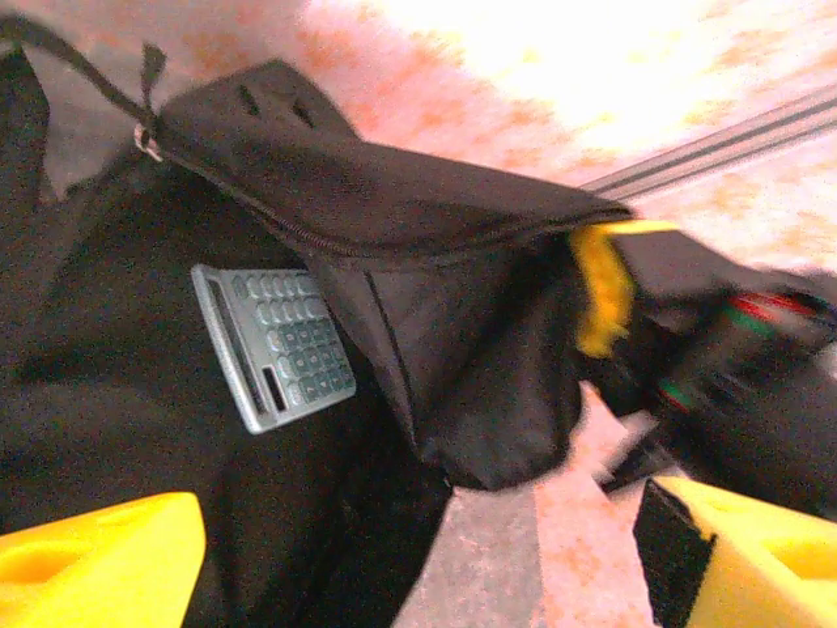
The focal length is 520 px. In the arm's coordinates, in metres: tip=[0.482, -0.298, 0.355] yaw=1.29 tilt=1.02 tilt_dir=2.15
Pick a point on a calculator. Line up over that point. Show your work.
Calculator: at (277, 346)
Going straight down, the gripper lands at: (86, 472)
Offset right in the picture ~ 0.108 m
Offset up in the picture ~ 0.079 m
Picture right, in the arm's axes = (cos(yaw), sin(yaw)) = (cos(1.29), sin(1.29)) = (0.277, 0.961)
Picture up, in the arm's axes = (-sin(yaw), cos(yaw)) = (-0.961, 0.277)
Move = offset right * picture right + offset up * picture up = 0.108 * (0.277, 0.961) + 0.079 * (-0.961, 0.277) = (-0.046, 0.126) m
Target = tip + move = (0.482, -0.298) + (-0.046, 0.126) = (0.436, -0.172) m
Distance to move = sqrt((-0.046)**2 + 0.126**2) = 0.134 m
Lined up before the move (within 0.02 m)? 0.134 >= 0.02, so no
